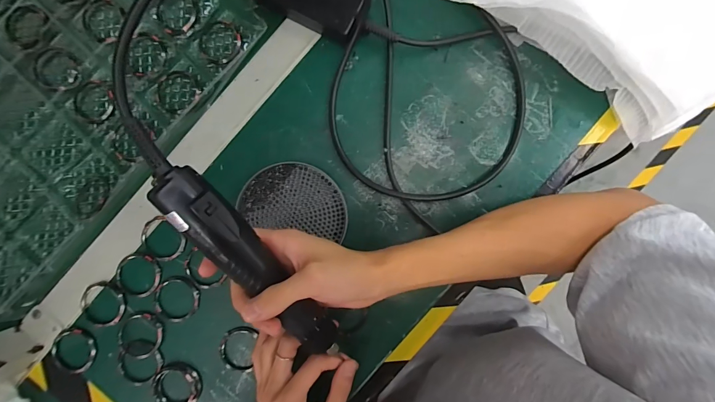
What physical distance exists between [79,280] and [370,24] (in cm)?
41.4

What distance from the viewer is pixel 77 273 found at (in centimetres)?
38.7

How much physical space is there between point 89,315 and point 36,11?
1.120ft

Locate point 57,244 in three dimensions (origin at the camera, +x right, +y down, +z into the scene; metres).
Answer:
(-0.330, 0.048, 0.384)

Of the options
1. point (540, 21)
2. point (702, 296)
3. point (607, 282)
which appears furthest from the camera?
point (540, 21)

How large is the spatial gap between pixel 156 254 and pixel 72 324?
122 mm

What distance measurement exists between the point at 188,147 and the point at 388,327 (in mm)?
292

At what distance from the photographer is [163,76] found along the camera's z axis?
38.3 cm

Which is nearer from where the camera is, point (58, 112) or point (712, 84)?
point (712, 84)

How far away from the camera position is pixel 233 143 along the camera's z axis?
0.376 m

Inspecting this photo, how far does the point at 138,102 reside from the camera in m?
0.381

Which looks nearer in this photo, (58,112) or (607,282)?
(607,282)

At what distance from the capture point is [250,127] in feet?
1.236

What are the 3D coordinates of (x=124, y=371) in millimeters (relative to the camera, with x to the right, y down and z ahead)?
(-249, 183, 374)

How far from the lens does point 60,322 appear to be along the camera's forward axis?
1.259 feet

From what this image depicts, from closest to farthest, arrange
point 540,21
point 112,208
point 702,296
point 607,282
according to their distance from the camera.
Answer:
point 702,296, point 607,282, point 540,21, point 112,208

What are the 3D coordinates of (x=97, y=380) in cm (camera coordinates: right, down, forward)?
(-28.7, 19.8, 38.5)

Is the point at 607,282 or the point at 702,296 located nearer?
the point at 702,296

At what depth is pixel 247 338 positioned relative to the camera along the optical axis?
384mm

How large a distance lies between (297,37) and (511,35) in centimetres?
22.7

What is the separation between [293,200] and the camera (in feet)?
1.214

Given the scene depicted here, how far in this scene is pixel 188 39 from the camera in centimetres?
38.2

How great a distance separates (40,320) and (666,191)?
61.01 inches
